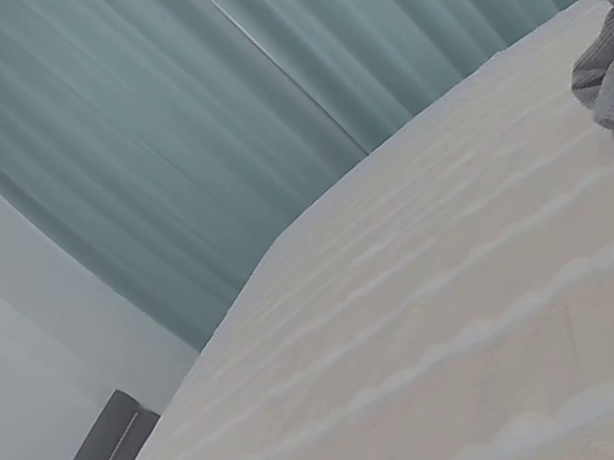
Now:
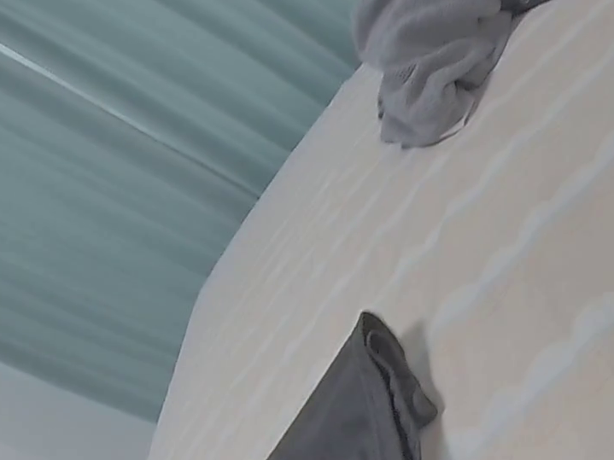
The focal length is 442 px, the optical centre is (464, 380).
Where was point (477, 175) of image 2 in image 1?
out of view
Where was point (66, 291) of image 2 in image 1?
[145, 196]
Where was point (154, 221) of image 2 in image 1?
[252, 150]
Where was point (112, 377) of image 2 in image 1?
[169, 294]
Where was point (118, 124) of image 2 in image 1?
[241, 39]
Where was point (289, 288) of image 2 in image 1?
[385, 287]
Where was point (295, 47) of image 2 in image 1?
[451, 6]
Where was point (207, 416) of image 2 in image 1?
[233, 410]
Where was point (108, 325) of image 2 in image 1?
[178, 242]
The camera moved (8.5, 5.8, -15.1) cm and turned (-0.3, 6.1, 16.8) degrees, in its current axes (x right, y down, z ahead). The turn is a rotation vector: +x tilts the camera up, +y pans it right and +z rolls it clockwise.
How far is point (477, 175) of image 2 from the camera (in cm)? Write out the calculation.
Same point in image 1: out of view, so can't triangulate
Depth ≈ 27.9 cm
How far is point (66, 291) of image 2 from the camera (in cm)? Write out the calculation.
Same point in image 1: (145, 196)
Lens distortion: too large to triangulate
Depth ≈ 160.8 cm
